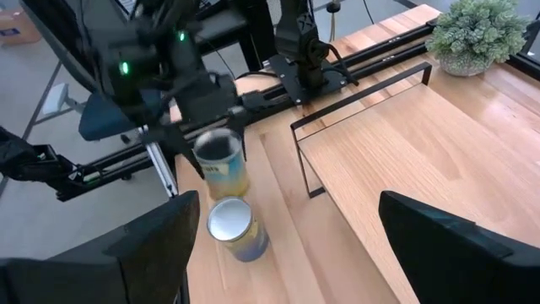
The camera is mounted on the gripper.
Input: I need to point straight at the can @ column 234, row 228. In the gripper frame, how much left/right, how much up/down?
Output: Left 5.5 cm and down 17.1 cm.
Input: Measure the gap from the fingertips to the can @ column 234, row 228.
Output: Around 28.2 cm.
